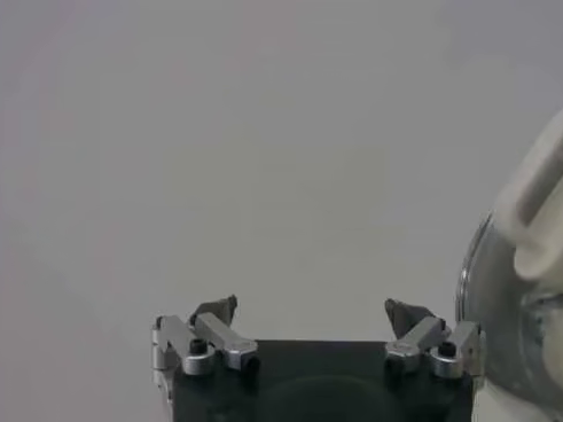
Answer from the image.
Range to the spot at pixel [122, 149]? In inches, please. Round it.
24 inches.
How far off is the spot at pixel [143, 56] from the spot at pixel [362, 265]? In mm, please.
Roughly 484 millimetres in a straight line.
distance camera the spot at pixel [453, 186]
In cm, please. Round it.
Looks like 60 centimetres.
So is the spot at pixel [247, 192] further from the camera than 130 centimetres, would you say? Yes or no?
no
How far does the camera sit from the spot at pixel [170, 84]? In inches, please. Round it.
Its depth is about 24 inches.
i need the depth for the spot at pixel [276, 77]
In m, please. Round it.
0.59 metres or so.
